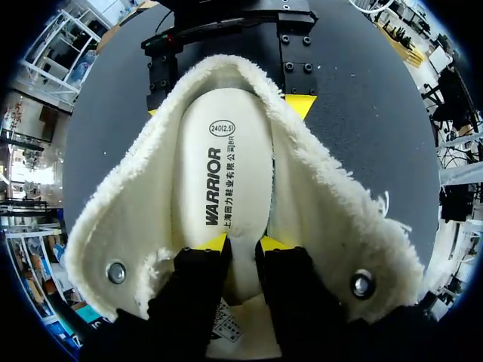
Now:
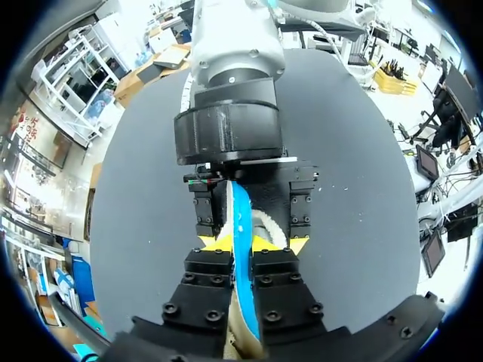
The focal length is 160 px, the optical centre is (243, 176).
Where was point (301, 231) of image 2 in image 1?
[302, 82]
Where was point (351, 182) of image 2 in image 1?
[359, 73]
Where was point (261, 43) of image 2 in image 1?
out of view
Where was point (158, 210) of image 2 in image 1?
[119, 113]
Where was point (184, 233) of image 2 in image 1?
[141, 129]
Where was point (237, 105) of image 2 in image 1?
out of view
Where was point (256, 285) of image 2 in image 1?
on the gripper
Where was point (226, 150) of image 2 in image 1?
moved
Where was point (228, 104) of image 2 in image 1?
out of view
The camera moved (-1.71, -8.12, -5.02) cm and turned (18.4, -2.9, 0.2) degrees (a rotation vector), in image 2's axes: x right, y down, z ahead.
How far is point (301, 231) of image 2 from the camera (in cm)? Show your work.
Same point in image 1: (302, 82)
Lens distortion: too large to triangulate
Depth by eye ≈ 13.8 cm
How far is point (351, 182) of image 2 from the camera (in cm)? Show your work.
Same point in image 1: (359, 73)
Lens distortion: too large to triangulate
Depth by eye ≈ 18.2 cm
